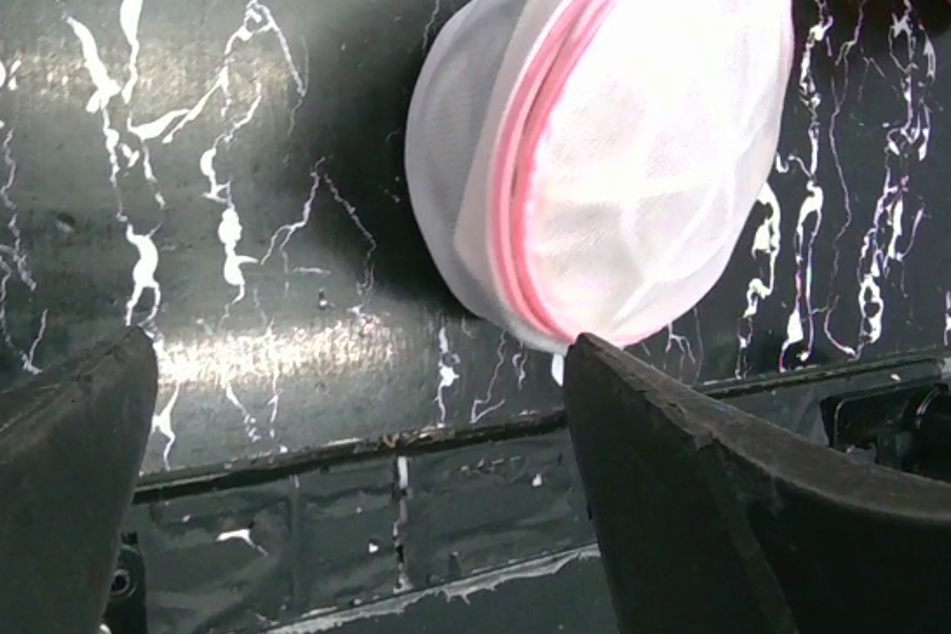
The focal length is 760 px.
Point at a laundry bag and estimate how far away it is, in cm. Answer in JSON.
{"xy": [591, 136], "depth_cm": 21.7}
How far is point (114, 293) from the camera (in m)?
0.271
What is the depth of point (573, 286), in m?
0.246
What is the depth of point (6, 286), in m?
0.255
